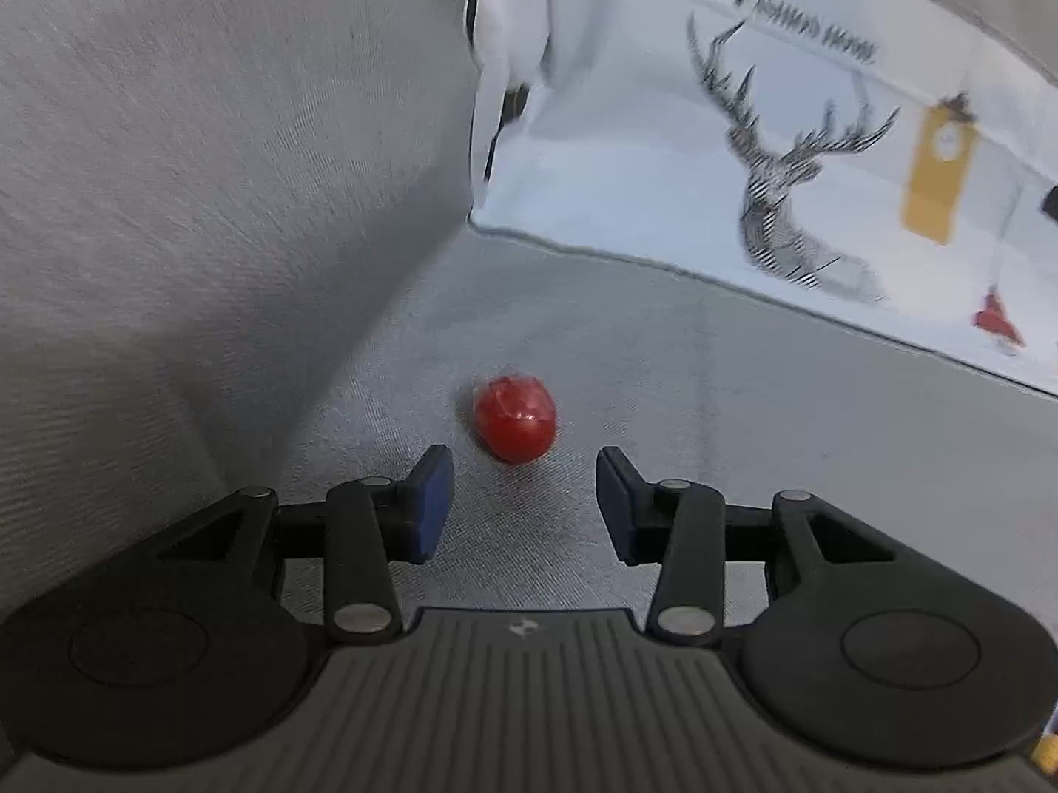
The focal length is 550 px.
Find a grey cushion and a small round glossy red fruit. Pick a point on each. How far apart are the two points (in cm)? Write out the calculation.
Grey cushion: pixel (174, 165), depth ≈ 8.6 cm
Small round glossy red fruit: pixel (516, 418), depth ≈ 20.6 cm
Offset in the image plane ≈ 9.0 cm
Depth offset = 20.6 - 8.6 = 12.0 cm
Straight-line distance = √(offset in the image plane² + depth offset²) = √(9.0² + 12.0²) = 15.0 cm
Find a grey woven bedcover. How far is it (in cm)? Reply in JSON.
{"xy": [691, 394], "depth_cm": 25.6}
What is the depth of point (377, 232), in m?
0.168
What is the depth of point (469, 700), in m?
0.048
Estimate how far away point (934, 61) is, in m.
0.317
